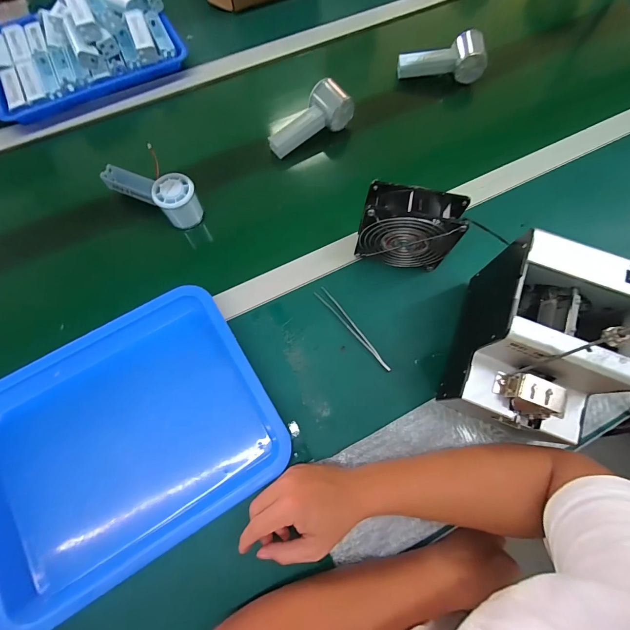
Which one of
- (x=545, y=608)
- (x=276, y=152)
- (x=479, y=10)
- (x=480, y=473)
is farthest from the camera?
(x=479, y=10)

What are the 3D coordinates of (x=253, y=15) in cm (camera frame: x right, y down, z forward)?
(-13.1, -63.5, 69.9)

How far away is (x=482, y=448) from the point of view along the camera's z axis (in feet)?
1.234

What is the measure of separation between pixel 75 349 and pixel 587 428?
0.641 m

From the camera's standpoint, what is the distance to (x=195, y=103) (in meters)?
0.718

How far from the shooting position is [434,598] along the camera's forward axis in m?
0.316

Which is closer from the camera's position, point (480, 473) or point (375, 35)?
point (480, 473)

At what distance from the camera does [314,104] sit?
0.543 m

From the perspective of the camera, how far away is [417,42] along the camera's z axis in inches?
42.19

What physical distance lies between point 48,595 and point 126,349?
263mm

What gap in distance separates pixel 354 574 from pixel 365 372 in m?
0.218

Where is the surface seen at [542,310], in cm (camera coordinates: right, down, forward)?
(24.6, -0.5, 35.6)

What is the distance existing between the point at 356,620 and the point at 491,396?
0.828ft

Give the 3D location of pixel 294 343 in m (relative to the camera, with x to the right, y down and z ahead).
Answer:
(-0.027, 0.038, 0.442)

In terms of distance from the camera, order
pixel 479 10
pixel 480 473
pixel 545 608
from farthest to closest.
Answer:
pixel 479 10 → pixel 480 473 → pixel 545 608

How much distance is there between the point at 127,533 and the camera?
377 millimetres

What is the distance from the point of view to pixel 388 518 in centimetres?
37.7

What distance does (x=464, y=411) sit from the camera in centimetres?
41.6

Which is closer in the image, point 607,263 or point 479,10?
point 607,263

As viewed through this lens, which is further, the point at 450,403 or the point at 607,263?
the point at 450,403

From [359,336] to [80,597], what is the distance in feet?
1.310

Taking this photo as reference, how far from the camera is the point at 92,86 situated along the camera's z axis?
571 mm

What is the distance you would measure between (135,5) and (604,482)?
966mm
